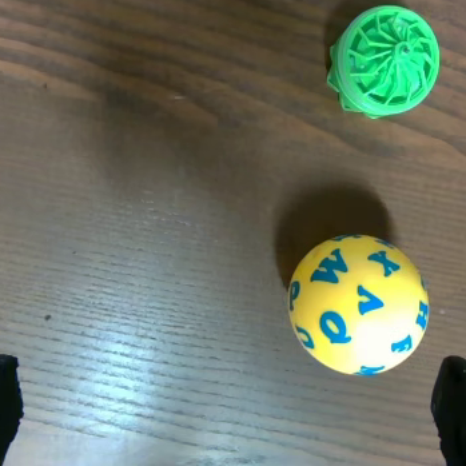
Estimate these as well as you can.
By how much should the gripper move forward to bring its tips level with the green toy located at (x=385, y=52) in centimeters? Number only.
=> 15.1
Give the straight-line distance between the yellow ball located at (x=358, y=297) and the tool tip. (in centimeters) Number only.
=> 10.5
gripper cam: up or down to line up with the green toy located at (x=385, y=52)?
=> up
Does reaching the green toy located at (x=385, y=52) mean moving the hand left or right?
=> right
